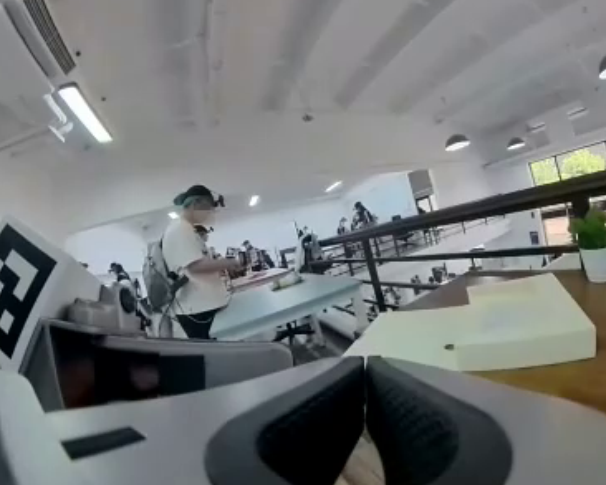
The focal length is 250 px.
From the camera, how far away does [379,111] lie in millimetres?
4477

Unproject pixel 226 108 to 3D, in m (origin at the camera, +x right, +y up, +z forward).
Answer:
(-1.312, 2.131, 3.814)

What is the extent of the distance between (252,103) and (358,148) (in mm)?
2085

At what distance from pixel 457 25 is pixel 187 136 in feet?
14.639

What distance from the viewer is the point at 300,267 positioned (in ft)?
8.315

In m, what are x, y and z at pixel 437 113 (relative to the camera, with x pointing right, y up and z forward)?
(2.823, 2.862, 4.520)

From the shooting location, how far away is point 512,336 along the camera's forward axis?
30.2 cm

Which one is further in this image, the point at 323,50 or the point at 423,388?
the point at 323,50

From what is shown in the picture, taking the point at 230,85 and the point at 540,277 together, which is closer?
the point at 540,277

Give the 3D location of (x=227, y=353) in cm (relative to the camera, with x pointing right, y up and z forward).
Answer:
(-4.0, -5.6, 12.5)

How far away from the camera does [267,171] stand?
14.269 ft

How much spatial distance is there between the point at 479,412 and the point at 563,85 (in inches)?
261.93

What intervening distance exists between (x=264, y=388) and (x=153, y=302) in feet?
5.938

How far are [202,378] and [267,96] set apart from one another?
4.375 m

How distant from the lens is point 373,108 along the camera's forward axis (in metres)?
4.394

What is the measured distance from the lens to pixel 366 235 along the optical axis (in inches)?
66.93

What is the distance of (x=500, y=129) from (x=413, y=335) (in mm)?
6929

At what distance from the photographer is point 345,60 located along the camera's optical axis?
315.6cm

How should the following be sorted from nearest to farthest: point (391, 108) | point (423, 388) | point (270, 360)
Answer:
1. point (423, 388)
2. point (270, 360)
3. point (391, 108)

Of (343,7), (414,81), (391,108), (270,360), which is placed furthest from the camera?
(391,108)

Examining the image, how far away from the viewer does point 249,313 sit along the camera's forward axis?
1.286 metres

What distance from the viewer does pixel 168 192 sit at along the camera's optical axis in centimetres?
404.1

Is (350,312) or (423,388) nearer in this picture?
(423,388)
